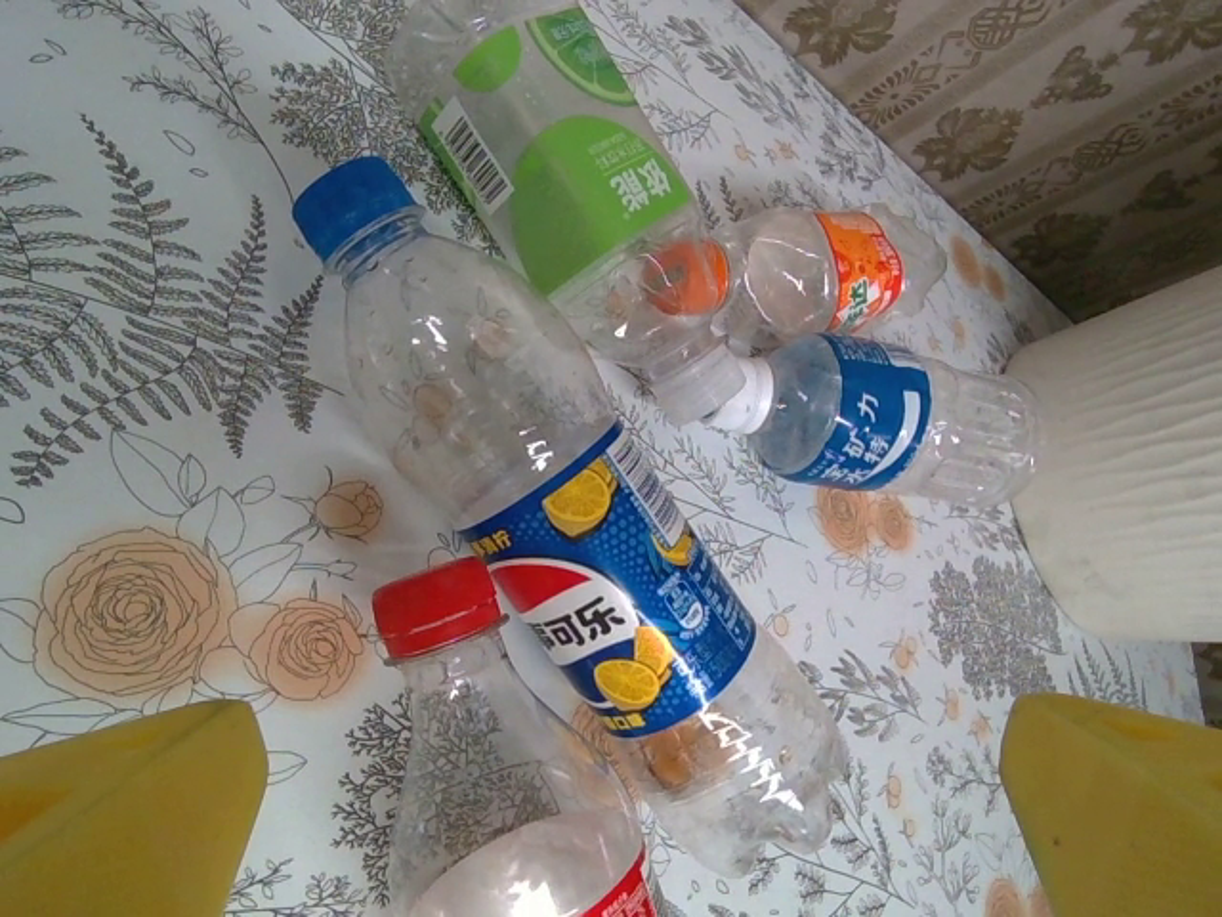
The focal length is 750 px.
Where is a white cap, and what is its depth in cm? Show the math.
Position in the image: (749, 409)
Edge pixels: (729, 430), (766, 364)
Apparent span = √((766 − 729)² + (430 − 364)²) = 76 px
Physical span ≈ 3.0 cm
Depth = focal length × physical span / apparent span = 750 × 3.0 / 76 = 29.6 cm
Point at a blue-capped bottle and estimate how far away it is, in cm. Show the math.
Position in the image: (482, 392)
Edge pixels: (321, 180), (818, 846)
Apparent span = √((818 − 321)² + (846 − 180)²) = 831 px
Physical span ≈ 23.3 cm
Depth = focal length × physical span / apparent span = 750 × 23.3 / 831 = 21.0 cm
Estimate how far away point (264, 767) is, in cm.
9.5
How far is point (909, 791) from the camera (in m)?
0.34
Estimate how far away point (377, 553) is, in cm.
21.4
